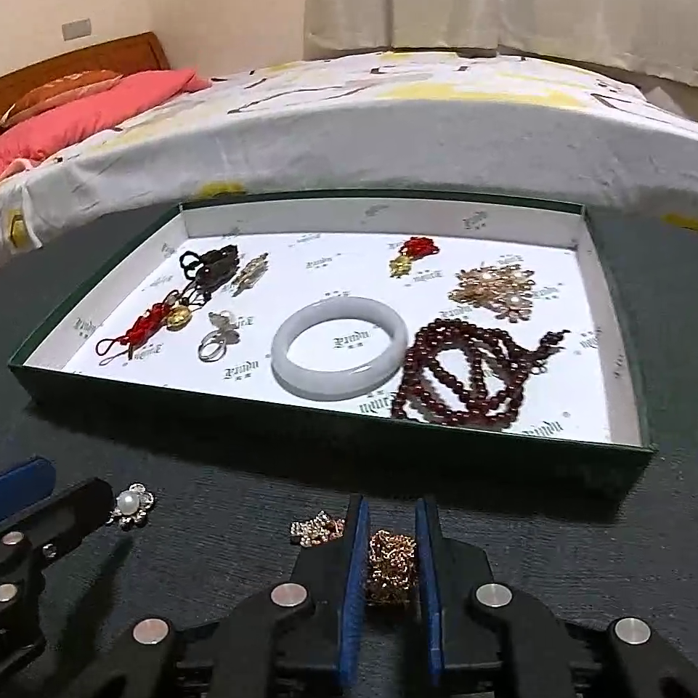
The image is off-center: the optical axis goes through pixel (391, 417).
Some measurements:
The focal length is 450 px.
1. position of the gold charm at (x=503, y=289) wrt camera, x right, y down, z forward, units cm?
(6.5, -6.4, 25.1)
